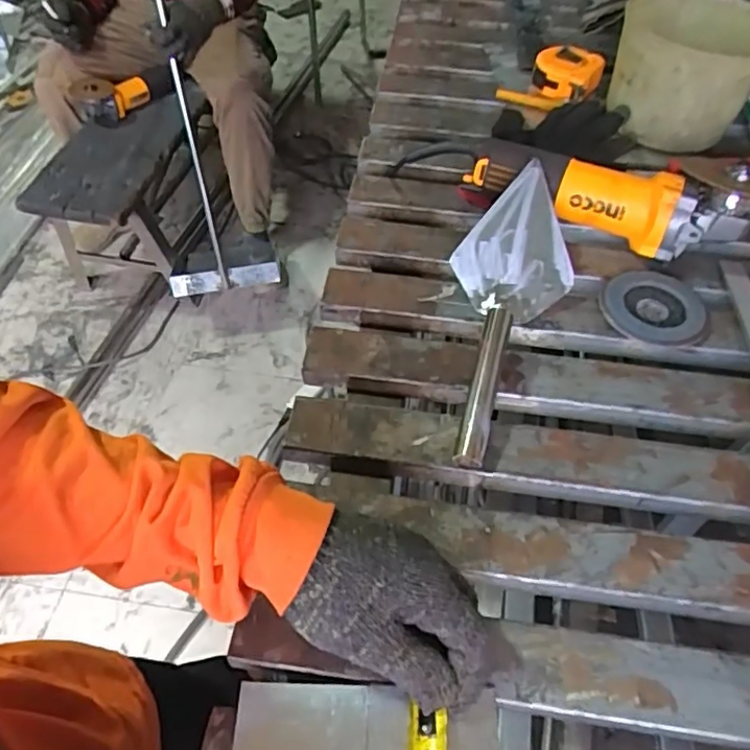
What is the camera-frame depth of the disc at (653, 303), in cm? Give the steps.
Opposite edges: (598, 295), (707, 323)
Physical size across the line of sight ≈ 10.2 cm
Size in the image = √((707 − 598)² + (323 − 295)²) = 113 px
Focal length ≈ 620 px
Distance = focal length × physical size ÷ size in the image = 620 × 10.2 ÷ 113 = 56.0 cm
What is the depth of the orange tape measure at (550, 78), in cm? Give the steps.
Opposite edges: (495, 97), (605, 59)
Physical size across the line of sight ≈ 14.5 cm
Size in the image = √((605 − 495)² + (97 − 59)²) = 116 px
Distance = focal length × physical size ÷ size in the image = 620 × 14.5 ÷ 116 = 77.5 cm
